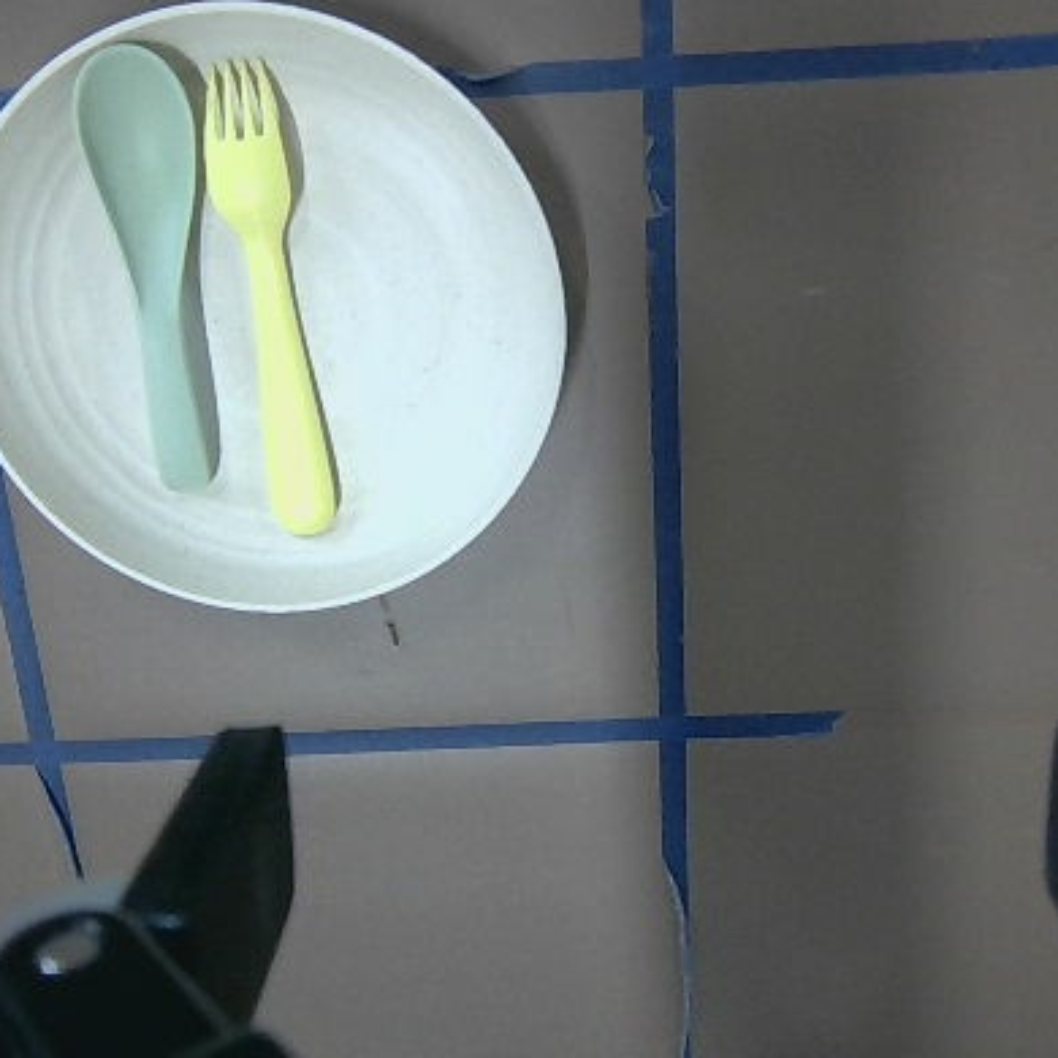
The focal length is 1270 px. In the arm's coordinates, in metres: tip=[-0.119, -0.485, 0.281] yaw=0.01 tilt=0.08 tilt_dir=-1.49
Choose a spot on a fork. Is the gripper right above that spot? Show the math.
Fork: at (248, 180)
Spot straight below the gripper: (622, 325)
Gap right in the picture ≈ -0.116 m
Gap up in the picture ≈ 0.052 m
Picture right, in the arm's axes = (cos(yaw), sin(yaw)) = (cos(0.01), sin(0.01)) = (1.000, 0.010)
Picture up, in the arm's axes = (-sin(yaw), cos(yaw)) = (-0.010, 1.000)
Move = gap right · picture right + gap up · picture up = -0.116 · (1.000, 0.010) + 0.052 · (-0.010, 1.000) = (-0.117, 0.051) m
New position = tip + move = (-0.119, -0.485) + (-0.117, 0.051) = (-0.236, -0.434) m
Length of the move = √((-0.117)² + 0.051²) = 0.128 m
Lined up (within 0.02 m)? 0.128 ≥ 0.02, so no
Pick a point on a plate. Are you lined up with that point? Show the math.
Plate: at (419, 234)
Spot straight below the gripper: (622, 325)
Gap right in the picture ≈ -0.067 m
Gap up in the picture ≈ 0.032 m
Picture right, in the arm's axes = (cos(yaw), sin(yaw)) = (cos(0.01), sin(0.01)) = (1.000, 0.010)
Picture up, in the arm's axes = (-sin(yaw), cos(yaw)) = (-0.010, 1.000)
Move = gap right · picture right + gap up · picture up = -0.067 · (1.000, 0.010) + 0.032 · (-0.010, 1.000) = (-0.067, 0.031) m
New position = tip + move = (-0.119, -0.485) + (-0.067, 0.031) = (-0.186, -0.454) m
Length of the move = √((-0.067)² + 0.031²) = 0.074 m
Lined up (within 0.02 m)? 0.074 ≥ 0.02, so no
